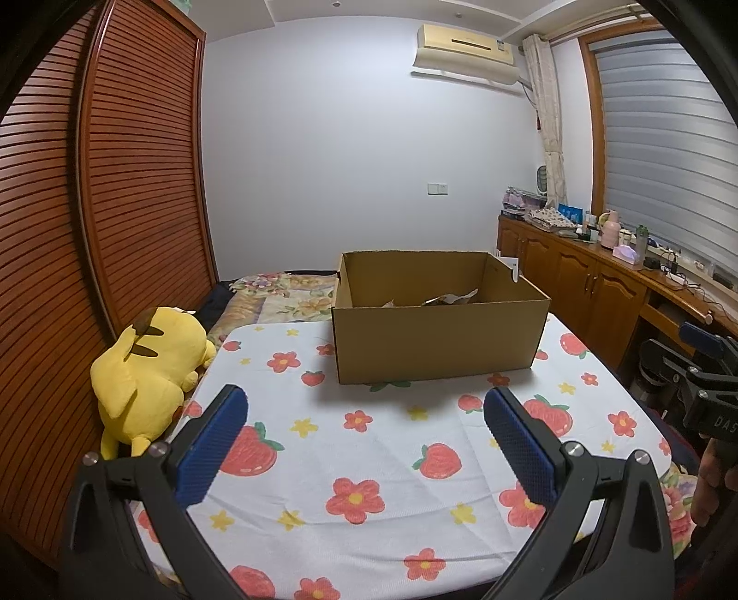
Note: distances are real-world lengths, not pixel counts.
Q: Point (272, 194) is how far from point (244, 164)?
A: about 0.343 m
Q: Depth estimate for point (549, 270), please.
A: about 1.617 m
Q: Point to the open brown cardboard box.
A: (438, 337)
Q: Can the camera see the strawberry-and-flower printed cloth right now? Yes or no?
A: yes
